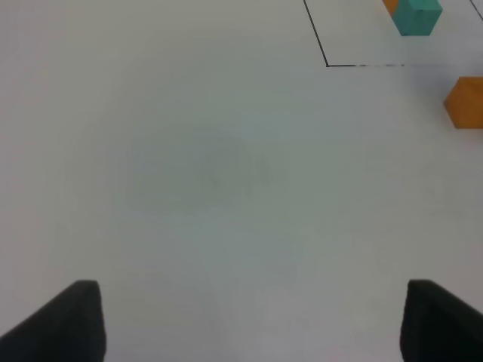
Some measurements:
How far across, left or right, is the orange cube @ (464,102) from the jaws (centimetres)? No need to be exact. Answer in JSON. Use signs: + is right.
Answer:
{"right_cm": 23}
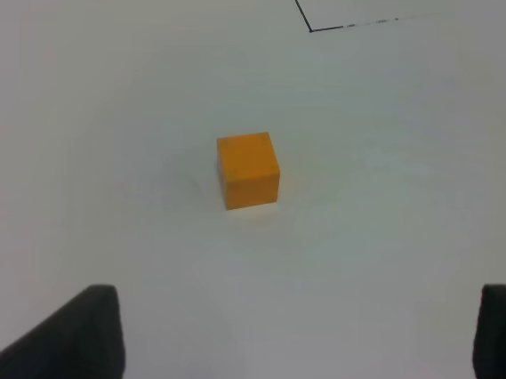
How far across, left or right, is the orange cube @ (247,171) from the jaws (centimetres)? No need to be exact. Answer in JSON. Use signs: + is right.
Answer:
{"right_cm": -3}
